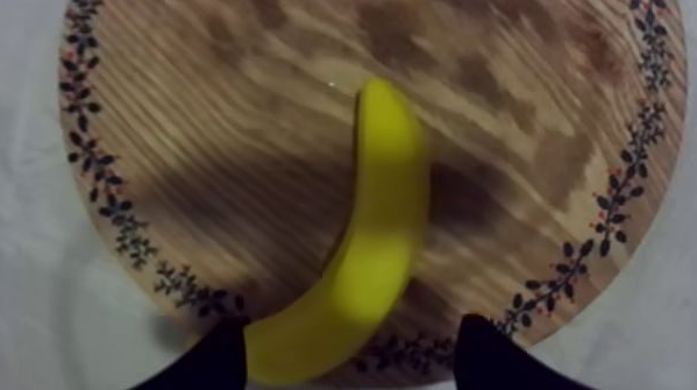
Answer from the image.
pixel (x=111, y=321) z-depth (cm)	25.1
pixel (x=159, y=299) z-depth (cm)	22.9
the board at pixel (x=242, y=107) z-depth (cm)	21.0
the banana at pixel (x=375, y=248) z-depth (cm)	19.9
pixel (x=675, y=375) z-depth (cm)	21.7
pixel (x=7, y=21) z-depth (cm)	21.8
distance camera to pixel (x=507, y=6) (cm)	18.5
